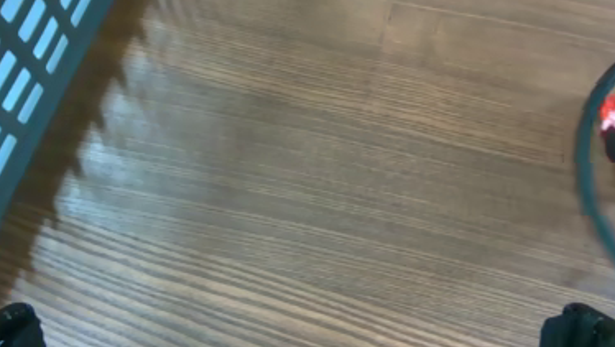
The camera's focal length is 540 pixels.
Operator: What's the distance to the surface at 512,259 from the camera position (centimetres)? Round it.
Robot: 36 centimetres.
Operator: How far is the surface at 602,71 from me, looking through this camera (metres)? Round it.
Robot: 0.39 metres.
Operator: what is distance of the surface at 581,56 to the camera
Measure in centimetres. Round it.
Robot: 40 centimetres.
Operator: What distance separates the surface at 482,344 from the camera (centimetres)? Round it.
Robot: 34 centimetres.
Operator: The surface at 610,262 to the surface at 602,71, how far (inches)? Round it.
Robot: 6 inches.
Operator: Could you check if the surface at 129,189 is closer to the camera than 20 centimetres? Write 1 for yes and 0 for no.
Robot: 0
